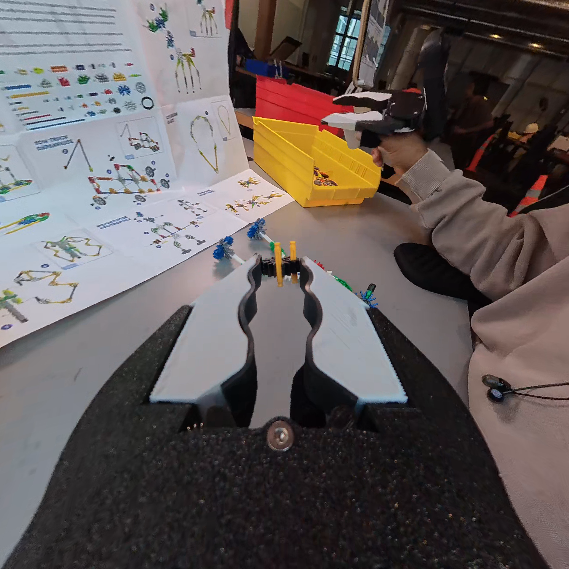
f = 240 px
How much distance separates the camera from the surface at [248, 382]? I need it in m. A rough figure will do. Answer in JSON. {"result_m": 0.07}
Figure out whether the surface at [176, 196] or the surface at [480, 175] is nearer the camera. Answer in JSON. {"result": "surface at [176, 196]"}
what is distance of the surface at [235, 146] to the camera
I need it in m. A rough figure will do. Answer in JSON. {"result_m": 0.53}
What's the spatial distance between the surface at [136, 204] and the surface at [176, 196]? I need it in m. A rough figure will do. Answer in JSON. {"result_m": 0.07}
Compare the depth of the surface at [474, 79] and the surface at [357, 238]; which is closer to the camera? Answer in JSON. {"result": "surface at [357, 238]"}
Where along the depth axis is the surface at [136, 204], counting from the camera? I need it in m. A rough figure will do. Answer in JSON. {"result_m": 0.39}
